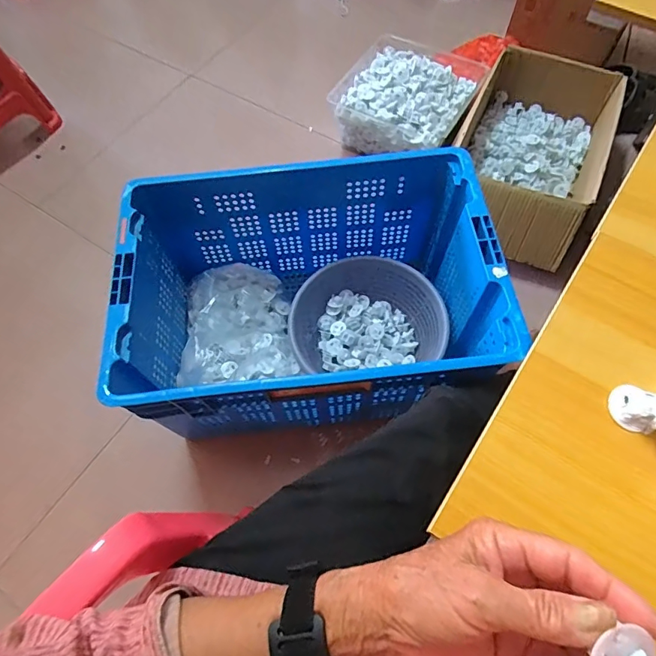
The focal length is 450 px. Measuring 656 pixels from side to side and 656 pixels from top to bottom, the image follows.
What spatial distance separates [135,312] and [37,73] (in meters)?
0.946

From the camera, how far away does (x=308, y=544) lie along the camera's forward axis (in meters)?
0.411

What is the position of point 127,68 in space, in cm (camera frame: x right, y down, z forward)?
(-57.4, -74.1, 129.5)

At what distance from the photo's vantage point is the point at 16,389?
3.932ft

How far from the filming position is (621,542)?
0.974ft

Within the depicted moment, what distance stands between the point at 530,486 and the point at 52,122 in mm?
1435

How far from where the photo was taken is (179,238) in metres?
0.839

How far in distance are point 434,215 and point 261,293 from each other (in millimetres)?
377

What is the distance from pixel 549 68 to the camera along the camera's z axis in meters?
1.135

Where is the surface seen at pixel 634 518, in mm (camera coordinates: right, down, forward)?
(203, 126, 300)

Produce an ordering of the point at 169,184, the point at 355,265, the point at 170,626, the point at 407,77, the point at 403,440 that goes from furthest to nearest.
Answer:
the point at 407,77, the point at 355,265, the point at 169,184, the point at 403,440, the point at 170,626

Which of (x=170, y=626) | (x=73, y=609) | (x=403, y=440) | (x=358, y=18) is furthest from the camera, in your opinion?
(x=358, y=18)

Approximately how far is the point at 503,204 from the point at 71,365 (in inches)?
46.65

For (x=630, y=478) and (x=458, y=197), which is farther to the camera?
(x=458, y=197)

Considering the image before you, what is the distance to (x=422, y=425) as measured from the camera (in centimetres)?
47.8

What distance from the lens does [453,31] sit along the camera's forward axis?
1.489 metres

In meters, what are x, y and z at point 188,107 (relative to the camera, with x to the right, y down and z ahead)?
(-0.401, -0.634, 1.305)

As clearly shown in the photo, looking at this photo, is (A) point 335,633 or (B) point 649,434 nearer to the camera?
(A) point 335,633

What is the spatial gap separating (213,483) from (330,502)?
455 millimetres

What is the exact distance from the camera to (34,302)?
1.204m

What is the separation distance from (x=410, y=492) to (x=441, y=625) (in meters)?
0.202

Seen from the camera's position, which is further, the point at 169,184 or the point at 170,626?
the point at 169,184

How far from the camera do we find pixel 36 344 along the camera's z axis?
120.5cm
